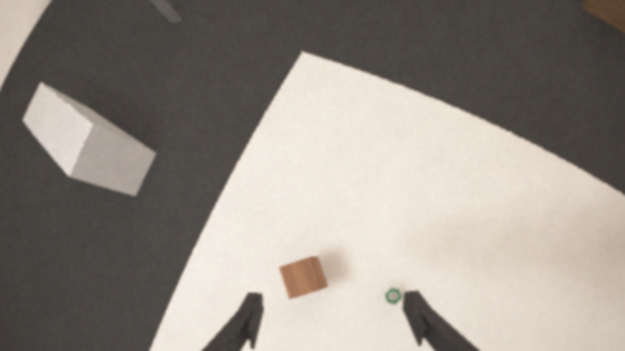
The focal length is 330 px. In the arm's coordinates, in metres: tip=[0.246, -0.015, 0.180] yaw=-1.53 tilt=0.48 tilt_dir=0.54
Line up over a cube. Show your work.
Cube: pixel (303, 277)
Where the gripper would land: (356, 286)
Error right in the image ≈ -0.040 m
Error up in the image ≈ 0.010 m
Image right, in the arm's axes = (cos(yaw), sin(yaw)) = (cos(-1.53), sin(-1.53)) = (0.041, -0.999)
Image up, in the arm's axes = (-sin(yaw), cos(yaw)) = (0.999, 0.041)
Move = error right × image right + error up × image up = -0.040 × (0.041, -0.999) + 0.010 × (0.999, 0.041) = (0.008, 0.040) m
Target = tip + move = (0.246, -0.015) + (0.008, 0.040) = (0.254, 0.025) m
Distance to move = √(0.008² + 0.040²) = 0.041 m
Lined up before moving (within 0.02 m)? 0.041 ≥ 0.02, so no
